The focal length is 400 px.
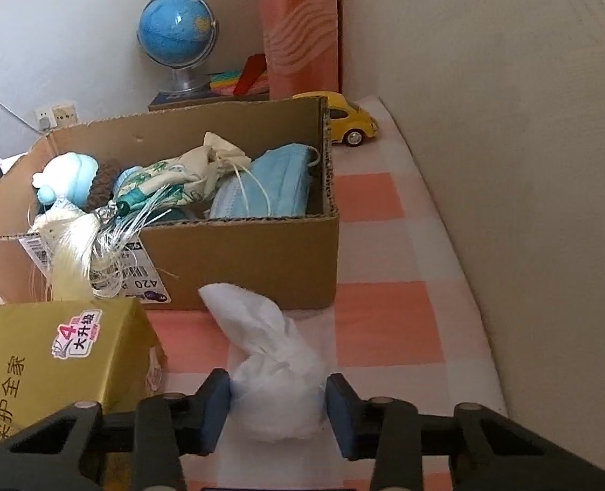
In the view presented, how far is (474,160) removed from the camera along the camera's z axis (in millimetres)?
219

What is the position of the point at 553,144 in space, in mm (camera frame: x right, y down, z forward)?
(104, -44, 139)

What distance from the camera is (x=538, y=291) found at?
0.511 feet

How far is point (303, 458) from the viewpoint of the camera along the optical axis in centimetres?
15.6

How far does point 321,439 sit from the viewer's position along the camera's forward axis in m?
0.163

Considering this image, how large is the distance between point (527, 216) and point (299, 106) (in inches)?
6.66

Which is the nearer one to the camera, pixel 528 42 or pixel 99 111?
pixel 528 42

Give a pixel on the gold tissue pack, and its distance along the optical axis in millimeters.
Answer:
(40,377), 122 millimeters

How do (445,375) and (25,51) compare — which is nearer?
(445,375)

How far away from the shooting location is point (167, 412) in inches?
3.28

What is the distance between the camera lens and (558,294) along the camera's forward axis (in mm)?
140

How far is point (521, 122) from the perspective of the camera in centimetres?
16.2

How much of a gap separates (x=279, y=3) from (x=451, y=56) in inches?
21.45

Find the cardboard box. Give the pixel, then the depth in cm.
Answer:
(239, 253), 18.5 cm

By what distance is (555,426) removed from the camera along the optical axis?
129 mm

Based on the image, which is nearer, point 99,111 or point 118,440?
point 118,440

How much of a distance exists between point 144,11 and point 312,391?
105.6 centimetres

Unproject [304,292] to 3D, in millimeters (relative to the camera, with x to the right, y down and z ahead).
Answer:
(1, 24, 204)

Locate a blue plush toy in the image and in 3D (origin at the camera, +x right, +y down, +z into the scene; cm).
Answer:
(69, 178), at (-17.0, -5.4, 25.7)

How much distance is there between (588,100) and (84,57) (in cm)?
133.4

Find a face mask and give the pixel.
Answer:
[266,189]
